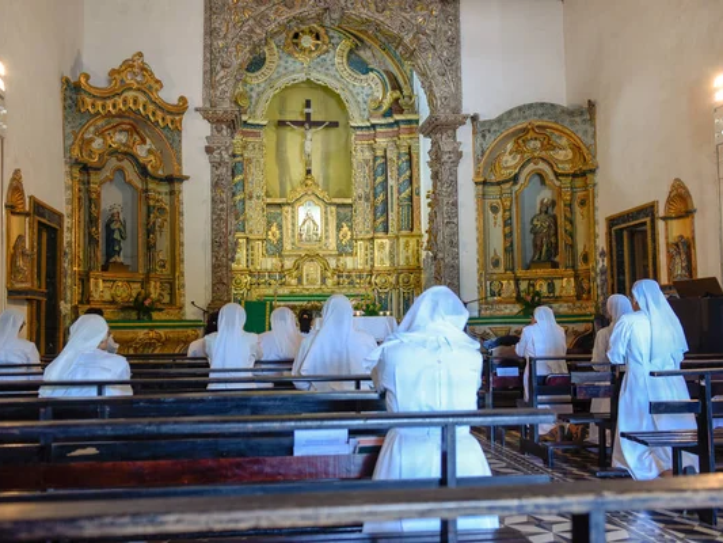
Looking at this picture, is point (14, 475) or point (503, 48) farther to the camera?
point (503, 48)

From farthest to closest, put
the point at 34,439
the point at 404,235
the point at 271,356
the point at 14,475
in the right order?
1. the point at 404,235
2. the point at 271,356
3. the point at 34,439
4. the point at 14,475

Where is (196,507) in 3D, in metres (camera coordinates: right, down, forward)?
(-0.37, 0.52, 1.70)

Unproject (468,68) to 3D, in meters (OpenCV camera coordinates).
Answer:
(2.13, -4.02, 15.23)

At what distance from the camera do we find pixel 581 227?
48.9ft

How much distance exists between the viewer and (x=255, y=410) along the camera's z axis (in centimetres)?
462

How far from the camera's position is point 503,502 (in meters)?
1.80

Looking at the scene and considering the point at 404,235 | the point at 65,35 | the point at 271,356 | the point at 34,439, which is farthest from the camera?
the point at 404,235

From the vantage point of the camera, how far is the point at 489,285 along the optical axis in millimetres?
14930

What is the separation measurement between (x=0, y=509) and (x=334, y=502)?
714 millimetres

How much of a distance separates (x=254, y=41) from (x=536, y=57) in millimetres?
5624

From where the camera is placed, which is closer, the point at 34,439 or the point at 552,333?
the point at 34,439

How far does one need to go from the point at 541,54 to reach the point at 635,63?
2727mm

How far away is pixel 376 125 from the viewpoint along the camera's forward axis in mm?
19154

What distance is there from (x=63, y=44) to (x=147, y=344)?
5366 mm

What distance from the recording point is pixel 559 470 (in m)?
7.26

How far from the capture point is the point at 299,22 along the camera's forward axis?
15141 millimetres

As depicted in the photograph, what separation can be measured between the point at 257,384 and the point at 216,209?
6520mm

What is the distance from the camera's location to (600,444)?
7.03 m

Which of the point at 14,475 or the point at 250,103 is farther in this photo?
the point at 250,103

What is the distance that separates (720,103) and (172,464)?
964 cm

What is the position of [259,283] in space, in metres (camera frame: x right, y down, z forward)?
(-2.47, 0.28, 18.69)

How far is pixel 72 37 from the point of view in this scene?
13.7 meters
